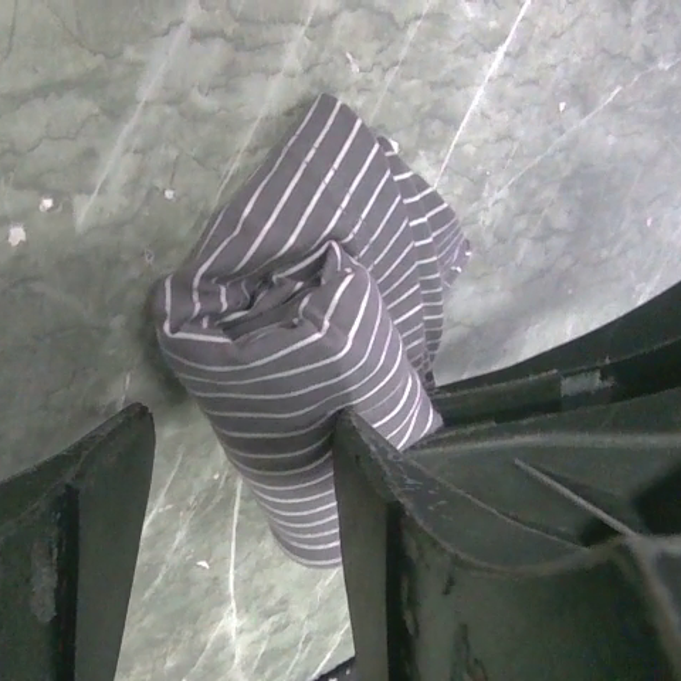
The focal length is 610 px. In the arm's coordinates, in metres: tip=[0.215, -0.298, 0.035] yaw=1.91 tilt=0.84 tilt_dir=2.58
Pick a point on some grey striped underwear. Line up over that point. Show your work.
Grey striped underwear: at (300, 304)
Going straight down, the gripper lands at: (241, 416)
Offset right in the picture ≈ 0.014 m
Offset up in the picture ≈ 0.027 m
Picture right, in the arm's axes = (cos(yaw), sin(yaw)) = (cos(1.91), sin(1.91)) = (-0.333, 0.943)
Picture up, in the arm's axes = (-sin(yaw), cos(yaw)) = (-0.943, -0.333)
Move = offset right * picture right + offset up * picture up = 0.014 * (-0.333, 0.943) + 0.027 * (-0.943, -0.333) = (-0.030, 0.004) m
Target = tip + move = (0.215, -0.298) + (-0.030, 0.004) = (0.185, -0.294) m
Distance to move = sqrt((-0.030)^2 + 0.004^2) = 0.030 m
Already lined up (within 0.02 m)? 0.030 >= 0.02, so no
